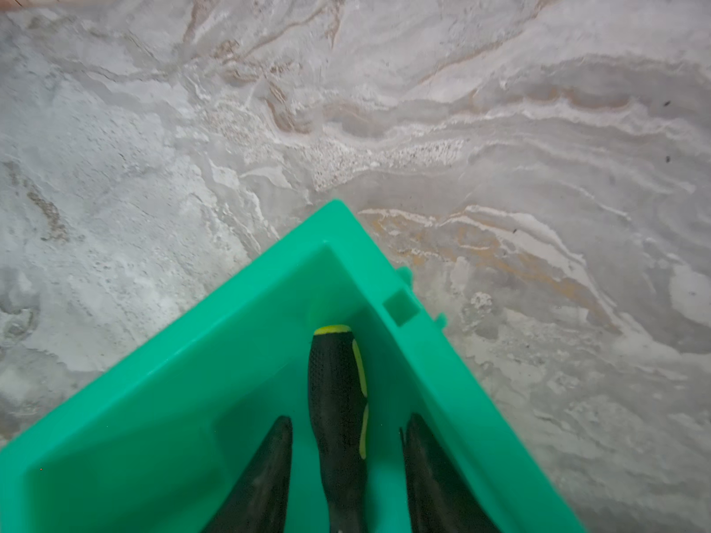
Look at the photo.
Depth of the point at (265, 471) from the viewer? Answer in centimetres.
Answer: 7.0 centimeters
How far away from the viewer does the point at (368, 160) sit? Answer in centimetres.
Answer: 17.3 centimeters
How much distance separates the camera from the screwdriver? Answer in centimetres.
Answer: 11.5 centimeters
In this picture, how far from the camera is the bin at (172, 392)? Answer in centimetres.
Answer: 9.6 centimeters
